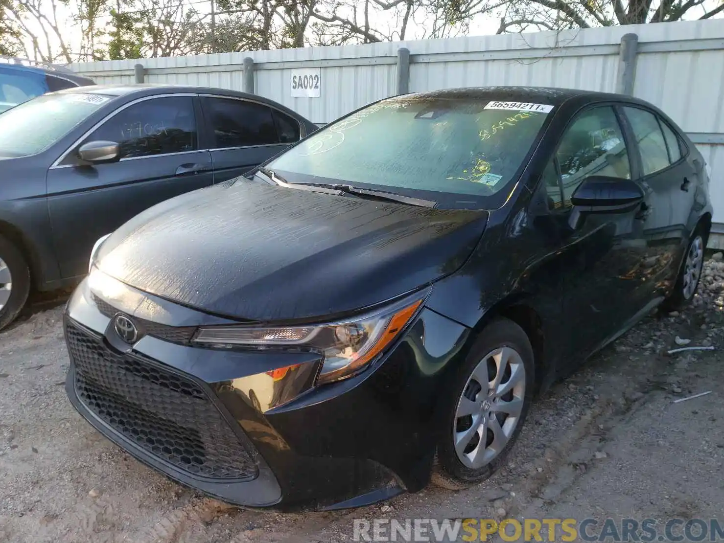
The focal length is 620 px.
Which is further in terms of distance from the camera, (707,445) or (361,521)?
(707,445)

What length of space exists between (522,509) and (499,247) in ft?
3.42

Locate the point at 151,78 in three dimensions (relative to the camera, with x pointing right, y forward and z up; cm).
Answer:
(-363, 1070, 335)

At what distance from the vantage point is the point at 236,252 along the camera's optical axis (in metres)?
2.24

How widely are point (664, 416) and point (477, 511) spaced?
4.55 ft

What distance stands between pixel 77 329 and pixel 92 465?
0.63 m

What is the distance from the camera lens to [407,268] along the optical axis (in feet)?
6.91

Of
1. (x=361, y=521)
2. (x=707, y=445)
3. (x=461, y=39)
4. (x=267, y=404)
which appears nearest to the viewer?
(x=267, y=404)

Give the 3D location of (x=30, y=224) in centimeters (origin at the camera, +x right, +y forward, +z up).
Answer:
(-209, 390, 29)

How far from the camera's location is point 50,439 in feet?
9.17

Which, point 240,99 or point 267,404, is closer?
point 267,404

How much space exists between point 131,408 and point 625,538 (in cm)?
188

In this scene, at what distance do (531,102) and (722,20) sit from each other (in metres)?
3.99

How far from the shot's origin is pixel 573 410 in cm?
323

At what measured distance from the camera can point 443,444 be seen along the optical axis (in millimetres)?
2229

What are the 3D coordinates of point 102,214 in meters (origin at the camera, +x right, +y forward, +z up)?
(-1.79, 4.26, 0.40)

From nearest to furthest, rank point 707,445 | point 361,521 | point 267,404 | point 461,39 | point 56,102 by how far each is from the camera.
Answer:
point 267,404 → point 361,521 → point 707,445 → point 56,102 → point 461,39

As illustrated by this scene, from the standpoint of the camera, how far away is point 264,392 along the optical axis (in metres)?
1.91

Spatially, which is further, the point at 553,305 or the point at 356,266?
the point at 553,305

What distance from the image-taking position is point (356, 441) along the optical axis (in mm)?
1976

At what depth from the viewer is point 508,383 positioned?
2.52 metres

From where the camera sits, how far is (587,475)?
2678mm

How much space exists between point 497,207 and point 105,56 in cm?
2132
